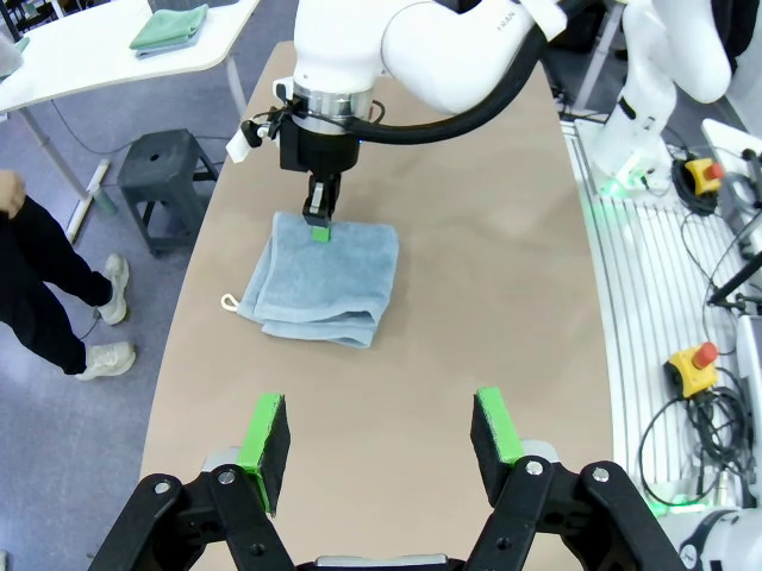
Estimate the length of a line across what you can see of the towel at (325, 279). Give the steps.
Actual span ≈ 19.2 cm
Edges: (255, 270), (391, 288)
Apparent span = sqrt((391 - 255)^2 + (288 - 270)^2) = 137 px
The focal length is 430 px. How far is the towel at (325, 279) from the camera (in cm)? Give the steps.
Depth = focal length * actual span / apparent span = 430 * 19.2 / 137 = 60.3 cm
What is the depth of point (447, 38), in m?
0.33
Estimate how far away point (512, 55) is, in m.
0.33
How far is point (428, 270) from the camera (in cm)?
59.1
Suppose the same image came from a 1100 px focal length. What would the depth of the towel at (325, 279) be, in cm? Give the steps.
Depth = focal length * actual span / apparent span = 1100 * 19.2 / 137 = 154.2 cm
